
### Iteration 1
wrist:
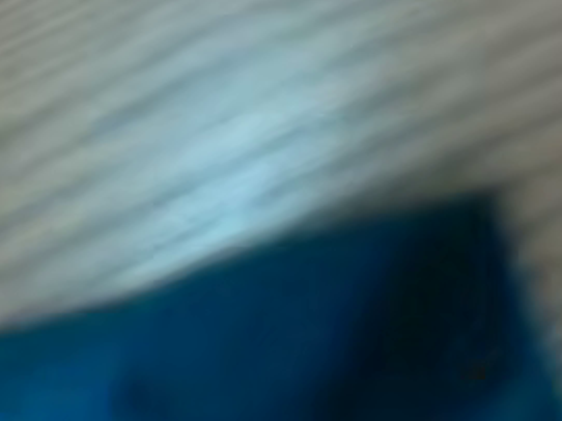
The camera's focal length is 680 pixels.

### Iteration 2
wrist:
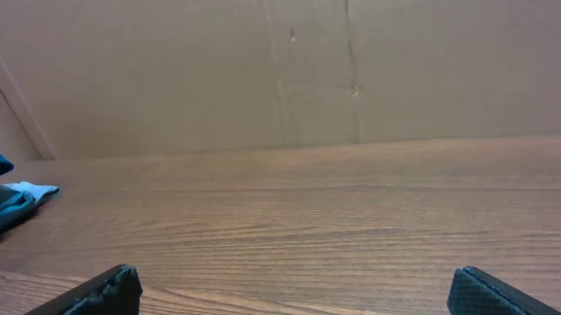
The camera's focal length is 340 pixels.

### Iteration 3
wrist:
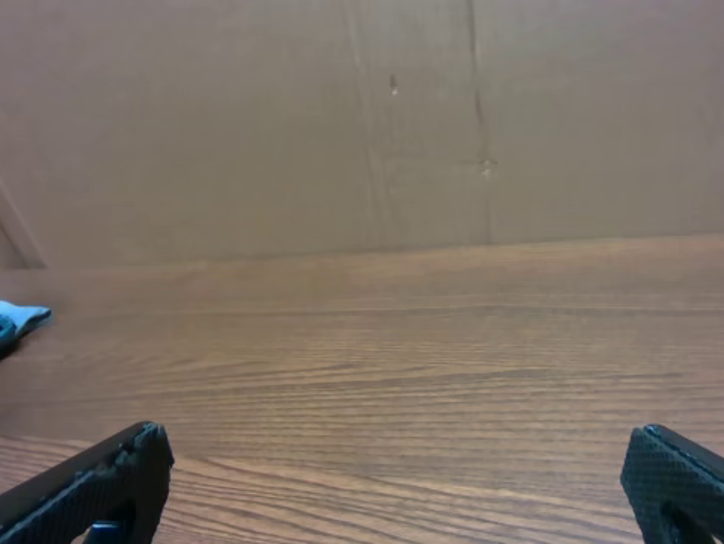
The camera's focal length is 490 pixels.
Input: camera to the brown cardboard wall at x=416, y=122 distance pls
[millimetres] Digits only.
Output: 593
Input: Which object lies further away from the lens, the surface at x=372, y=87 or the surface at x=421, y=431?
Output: surface at x=372, y=87
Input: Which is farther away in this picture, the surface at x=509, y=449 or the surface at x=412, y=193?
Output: surface at x=412, y=193
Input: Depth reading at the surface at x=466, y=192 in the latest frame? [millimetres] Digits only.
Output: 611
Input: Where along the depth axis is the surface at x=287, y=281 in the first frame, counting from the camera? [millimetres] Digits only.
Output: 159
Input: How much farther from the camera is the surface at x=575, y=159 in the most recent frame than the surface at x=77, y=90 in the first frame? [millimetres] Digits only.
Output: 387
